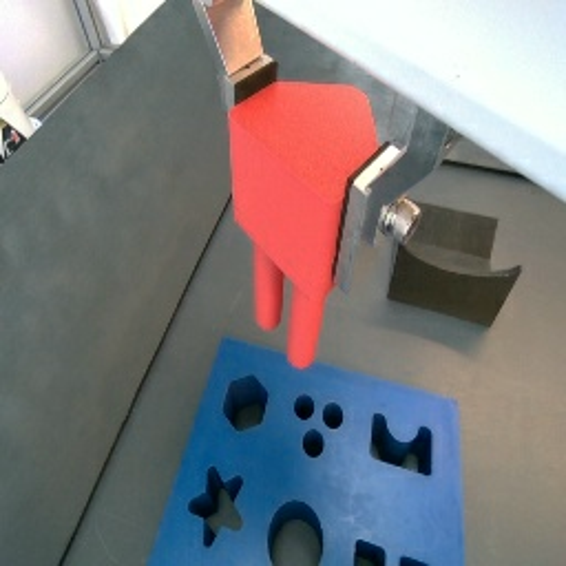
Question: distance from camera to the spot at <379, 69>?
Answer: 78 millimetres

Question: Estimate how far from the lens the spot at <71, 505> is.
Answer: 322 millimetres

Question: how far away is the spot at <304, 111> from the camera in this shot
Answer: 136 millimetres

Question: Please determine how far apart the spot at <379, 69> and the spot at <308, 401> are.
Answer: 277 millimetres

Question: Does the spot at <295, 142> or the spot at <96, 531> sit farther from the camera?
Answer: The spot at <96, 531>

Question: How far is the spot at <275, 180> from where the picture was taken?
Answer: 126 millimetres

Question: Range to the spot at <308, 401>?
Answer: 328 millimetres

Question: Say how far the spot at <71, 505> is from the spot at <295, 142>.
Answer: 340 millimetres

